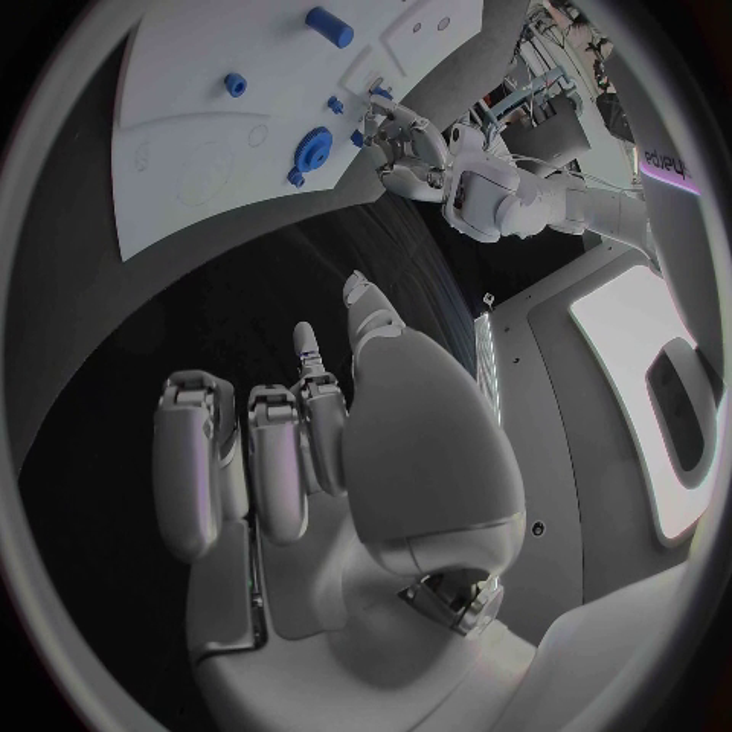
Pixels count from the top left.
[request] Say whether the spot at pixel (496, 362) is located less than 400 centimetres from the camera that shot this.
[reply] yes
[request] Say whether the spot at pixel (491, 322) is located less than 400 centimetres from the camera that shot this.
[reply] yes
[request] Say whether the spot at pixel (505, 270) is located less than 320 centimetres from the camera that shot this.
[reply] yes
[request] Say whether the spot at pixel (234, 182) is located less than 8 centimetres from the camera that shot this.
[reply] no
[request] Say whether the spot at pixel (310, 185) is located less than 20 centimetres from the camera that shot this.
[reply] no
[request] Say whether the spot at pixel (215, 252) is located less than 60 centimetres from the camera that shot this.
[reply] yes
